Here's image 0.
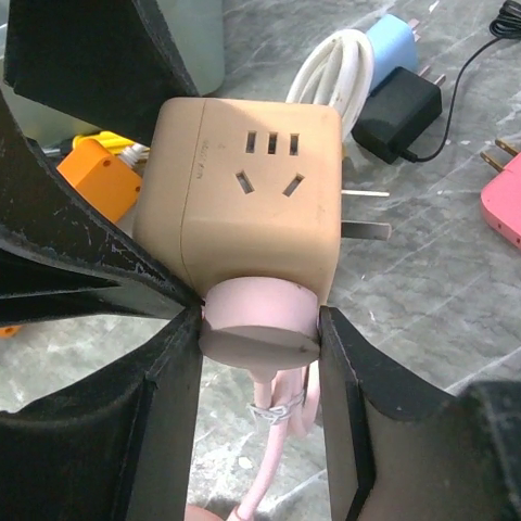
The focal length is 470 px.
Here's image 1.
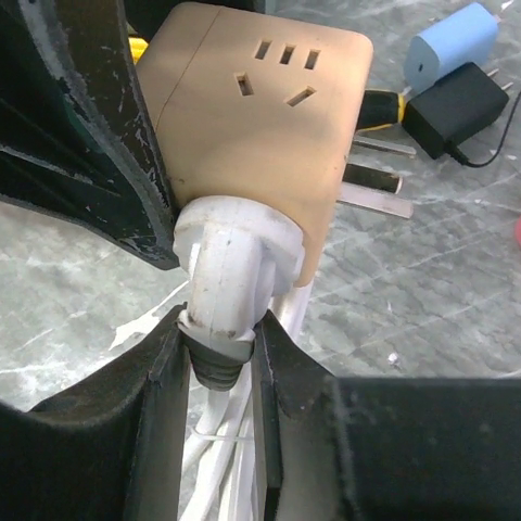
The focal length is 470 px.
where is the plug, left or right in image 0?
Right
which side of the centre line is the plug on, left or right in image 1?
Right
